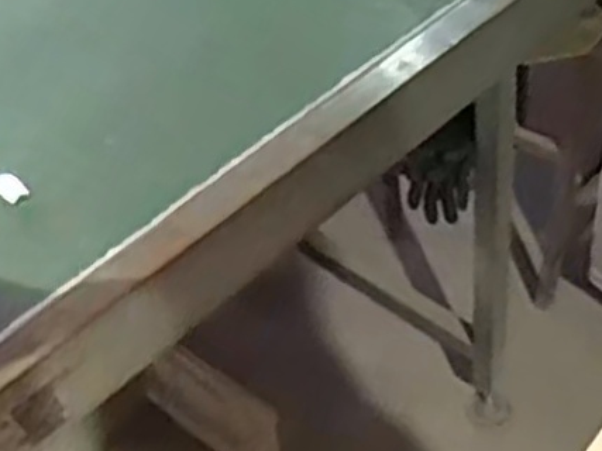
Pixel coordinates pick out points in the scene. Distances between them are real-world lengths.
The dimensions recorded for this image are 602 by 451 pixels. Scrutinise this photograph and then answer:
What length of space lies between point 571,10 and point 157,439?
3.635ft

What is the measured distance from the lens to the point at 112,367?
0.938m

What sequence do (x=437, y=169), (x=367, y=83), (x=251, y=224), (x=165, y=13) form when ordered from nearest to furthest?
(x=251, y=224), (x=367, y=83), (x=437, y=169), (x=165, y=13)

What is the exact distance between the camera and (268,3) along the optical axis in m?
1.664

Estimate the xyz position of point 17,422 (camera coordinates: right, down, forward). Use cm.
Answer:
(-24.4, 16.9, 87.8)

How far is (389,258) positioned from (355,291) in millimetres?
102

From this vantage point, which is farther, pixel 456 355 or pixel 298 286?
pixel 298 286

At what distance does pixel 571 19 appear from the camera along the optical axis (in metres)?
1.437

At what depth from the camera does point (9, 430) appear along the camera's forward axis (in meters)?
0.866

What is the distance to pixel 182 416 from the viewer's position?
191.7cm

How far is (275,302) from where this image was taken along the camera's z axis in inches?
77.28

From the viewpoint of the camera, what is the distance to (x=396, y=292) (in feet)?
6.201

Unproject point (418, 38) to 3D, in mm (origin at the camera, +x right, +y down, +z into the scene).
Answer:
(138, -220, 1180)

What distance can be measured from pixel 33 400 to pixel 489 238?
2.788 ft

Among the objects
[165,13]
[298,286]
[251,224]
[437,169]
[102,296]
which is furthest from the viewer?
[298,286]

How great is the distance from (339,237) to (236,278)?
0.938 meters

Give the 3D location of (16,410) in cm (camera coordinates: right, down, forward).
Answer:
(-24.5, 15.9, 87.6)

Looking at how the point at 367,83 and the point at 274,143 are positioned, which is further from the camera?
the point at 367,83

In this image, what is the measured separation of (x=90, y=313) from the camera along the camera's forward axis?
0.910 metres

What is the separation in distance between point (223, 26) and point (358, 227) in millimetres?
499

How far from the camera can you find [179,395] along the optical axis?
175.3 centimetres

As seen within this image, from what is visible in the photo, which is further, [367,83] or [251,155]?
[367,83]

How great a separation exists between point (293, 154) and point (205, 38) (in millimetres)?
750
